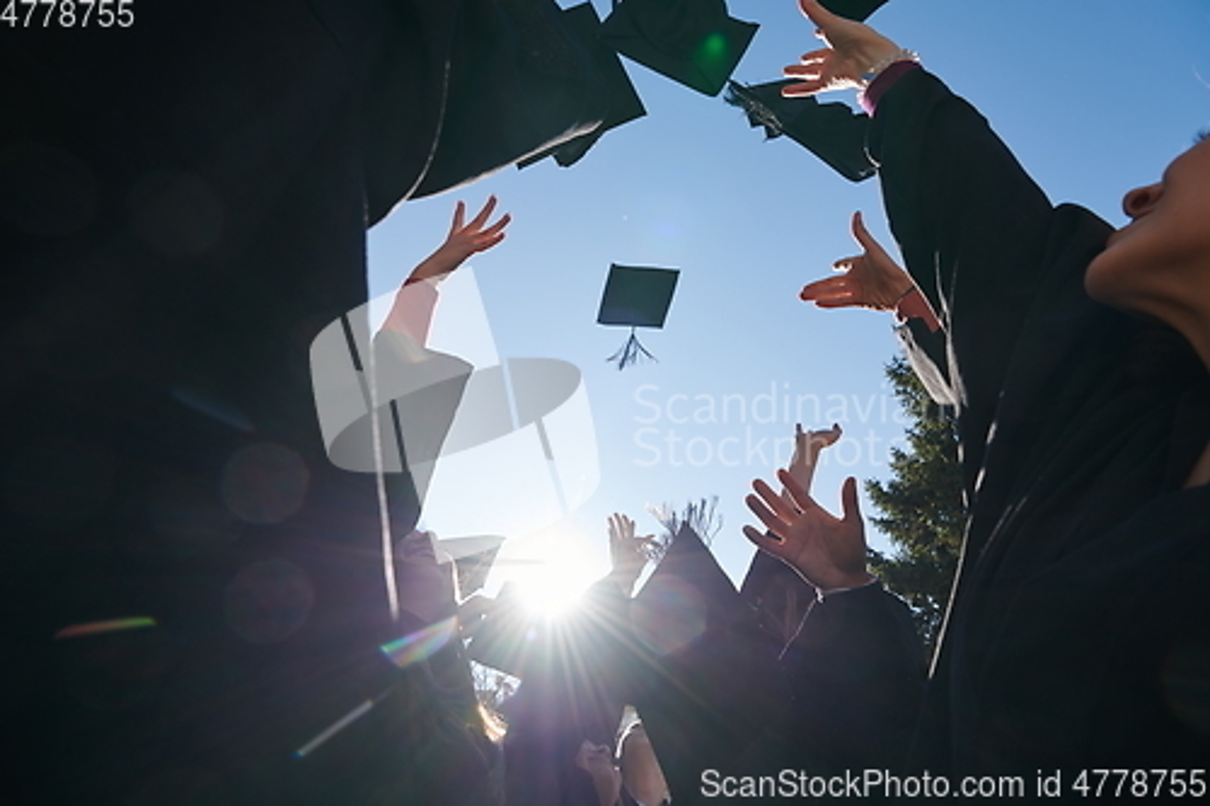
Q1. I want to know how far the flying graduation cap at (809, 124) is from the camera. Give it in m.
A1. 1.33

